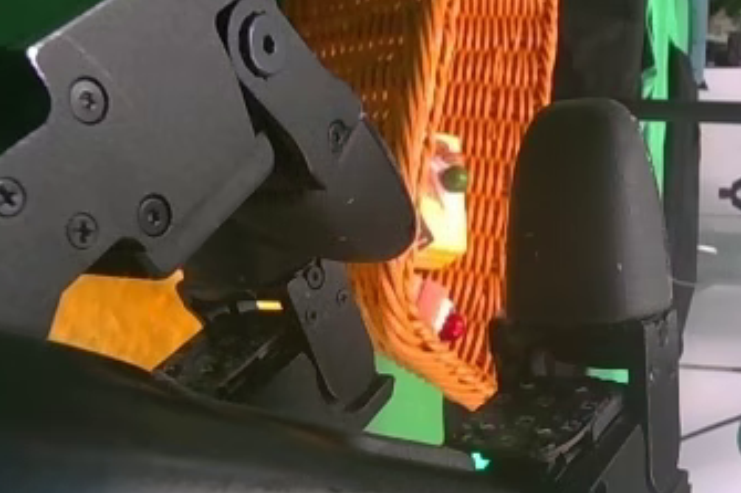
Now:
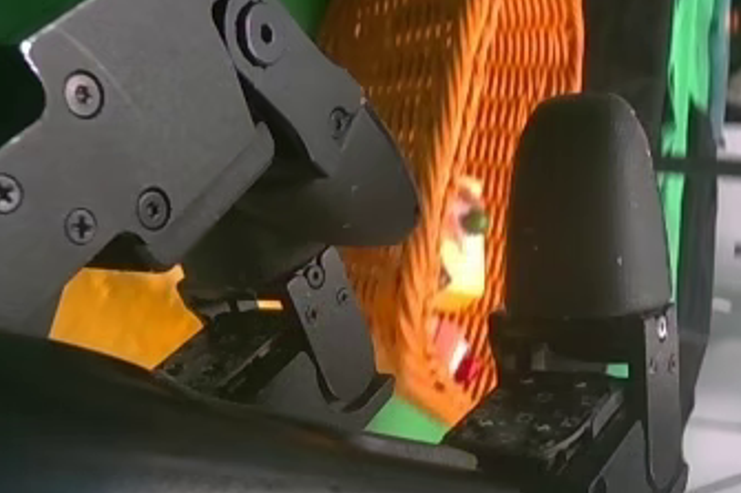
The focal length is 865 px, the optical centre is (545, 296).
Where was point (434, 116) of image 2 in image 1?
[407, 74]
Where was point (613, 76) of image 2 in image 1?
[590, 23]
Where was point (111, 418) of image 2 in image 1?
on the gripper
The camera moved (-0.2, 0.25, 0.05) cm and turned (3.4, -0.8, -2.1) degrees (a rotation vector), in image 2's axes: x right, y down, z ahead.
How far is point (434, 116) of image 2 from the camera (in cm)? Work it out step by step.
Match in image 1: (407, 74)
Lens distortion: small
Without the rotation = (407, 74) rotated by (-3.4, 0.8, 2.1) degrees = (428, 124)
Parallax in y = 124 − 116 = 8 px, too small to triangulate
Estimated depth ≈ 29.5 cm
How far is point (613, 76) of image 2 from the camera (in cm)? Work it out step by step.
Match in image 1: (590, 23)
Lens distortion: small
Without the rotation = (590, 23) rotated by (-3.4, 0.8, 2.1) degrees = (610, 80)
Parallax in y = 80 − 76 = 4 px, too small to triangulate
Estimated depth ≈ 101.5 cm
